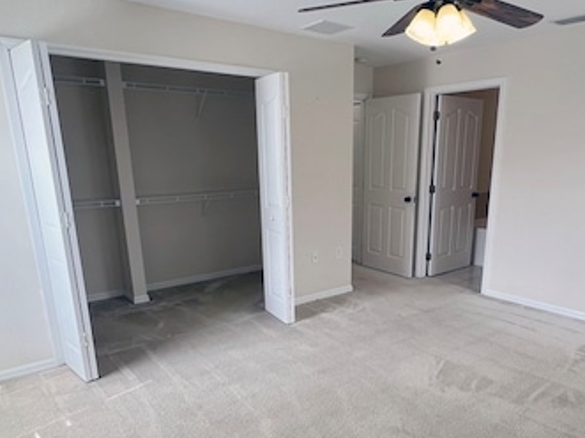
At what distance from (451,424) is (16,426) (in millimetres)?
2416

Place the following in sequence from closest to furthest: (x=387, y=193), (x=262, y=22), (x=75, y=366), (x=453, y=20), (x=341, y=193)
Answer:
1. (x=453, y=20)
2. (x=75, y=366)
3. (x=262, y=22)
4. (x=341, y=193)
5. (x=387, y=193)

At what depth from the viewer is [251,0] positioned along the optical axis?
10.7ft

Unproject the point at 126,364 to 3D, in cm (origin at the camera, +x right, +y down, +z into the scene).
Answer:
(-116, 106, 317)

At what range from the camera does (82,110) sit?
4525 millimetres

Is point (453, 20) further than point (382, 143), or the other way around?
point (382, 143)

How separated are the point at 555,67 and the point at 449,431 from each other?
3.19m

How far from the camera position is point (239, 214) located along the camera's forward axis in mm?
5468

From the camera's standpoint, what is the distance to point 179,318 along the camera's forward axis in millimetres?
4058

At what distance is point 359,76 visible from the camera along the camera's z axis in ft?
18.2

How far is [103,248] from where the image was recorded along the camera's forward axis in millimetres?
4719

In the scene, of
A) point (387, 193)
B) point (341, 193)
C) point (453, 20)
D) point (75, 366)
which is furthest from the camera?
point (387, 193)

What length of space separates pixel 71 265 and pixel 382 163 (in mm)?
3617

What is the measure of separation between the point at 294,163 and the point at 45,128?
6.54ft

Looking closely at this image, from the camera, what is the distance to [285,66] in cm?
407

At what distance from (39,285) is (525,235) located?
403cm

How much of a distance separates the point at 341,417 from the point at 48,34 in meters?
2.91

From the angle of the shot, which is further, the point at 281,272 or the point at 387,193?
the point at 387,193

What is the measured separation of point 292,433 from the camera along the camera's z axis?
227 cm

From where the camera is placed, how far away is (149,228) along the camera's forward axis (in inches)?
192

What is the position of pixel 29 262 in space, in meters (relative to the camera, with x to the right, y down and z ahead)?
(-1.69, 0.32, 3.07)

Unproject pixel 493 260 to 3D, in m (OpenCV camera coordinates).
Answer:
(2.06, 0.45, 4.32)

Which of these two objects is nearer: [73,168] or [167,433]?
[167,433]
